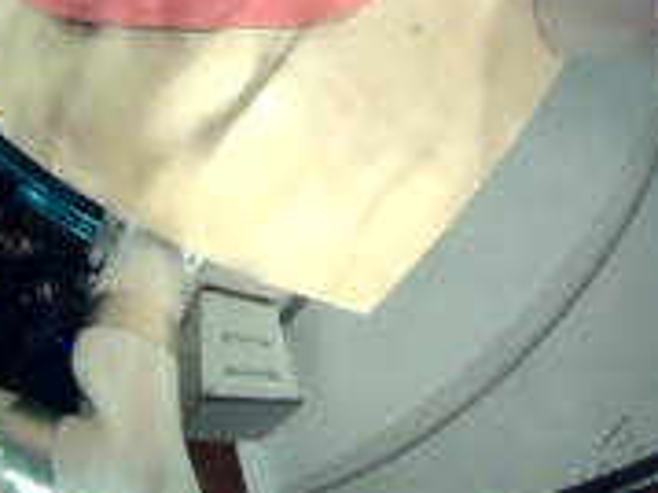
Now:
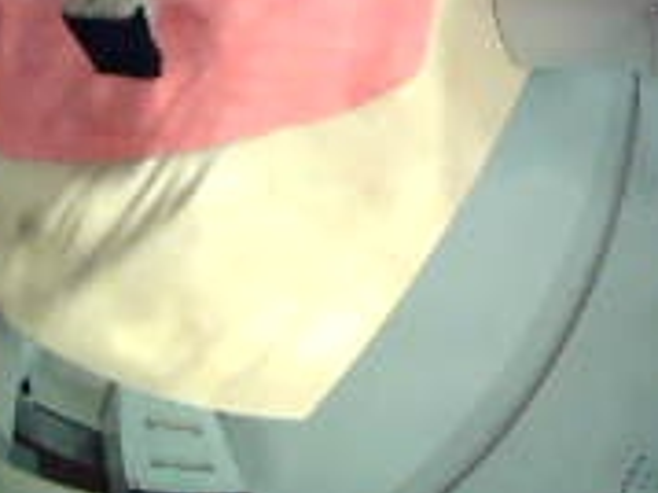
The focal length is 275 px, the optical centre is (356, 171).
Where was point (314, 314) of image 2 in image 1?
[385, 235]
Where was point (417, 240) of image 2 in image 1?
[458, 191]
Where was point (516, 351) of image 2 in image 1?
[539, 295]
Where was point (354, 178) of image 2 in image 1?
[417, 148]
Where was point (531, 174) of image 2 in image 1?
[576, 139]
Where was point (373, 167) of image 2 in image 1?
[429, 141]
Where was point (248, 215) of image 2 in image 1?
[352, 172]
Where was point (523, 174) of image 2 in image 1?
[569, 139]
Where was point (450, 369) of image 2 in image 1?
[482, 302]
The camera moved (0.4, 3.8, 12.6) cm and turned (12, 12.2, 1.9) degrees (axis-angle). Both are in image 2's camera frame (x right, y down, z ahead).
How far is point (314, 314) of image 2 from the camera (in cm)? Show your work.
Match in image 1: (385, 235)
Lens distortion: too large to triangulate
Depth by eye ≈ 23.5 cm
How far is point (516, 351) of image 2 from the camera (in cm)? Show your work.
Match in image 1: (539, 295)
Lens distortion: too large to triangulate
Depth by eye ≈ 51.5 cm
